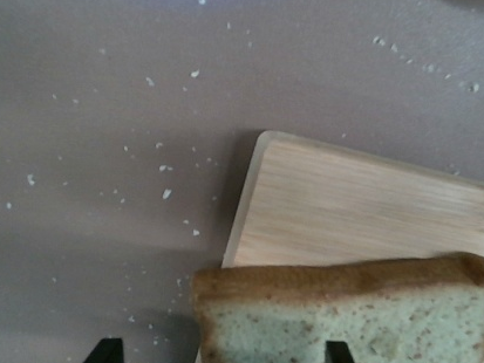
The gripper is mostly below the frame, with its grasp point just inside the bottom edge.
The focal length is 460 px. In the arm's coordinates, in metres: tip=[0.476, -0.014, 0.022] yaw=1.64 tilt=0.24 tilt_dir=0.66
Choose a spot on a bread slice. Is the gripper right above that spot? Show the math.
Bread slice: at (416, 321)
Where the gripper would land: (227, 360)
Error right in the image ≈ 0.068 m
Error up in the image ≈ 0.013 m
Image right, in the arm's axes = (cos(yaw), sin(yaw)) = (cos(1.64), sin(1.64)) = (-0.069, 0.998)
Image up, in the arm's axes = (-sin(yaw), cos(yaw)) = (-0.998, -0.069)
Move = error right × image right + error up × image up = 0.068 × (-0.069, 0.998) + 0.013 × (-0.998, -0.069) = (-0.018, 0.067) m
New position = tip + move = (0.476, -0.014) + (-0.018, 0.067) = (0.458, 0.053) m
Distance to move = √((-0.018)² + 0.067²) = 0.069 m
Lined up (within 0.02 m)? 0.069 ≥ 0.02, so no
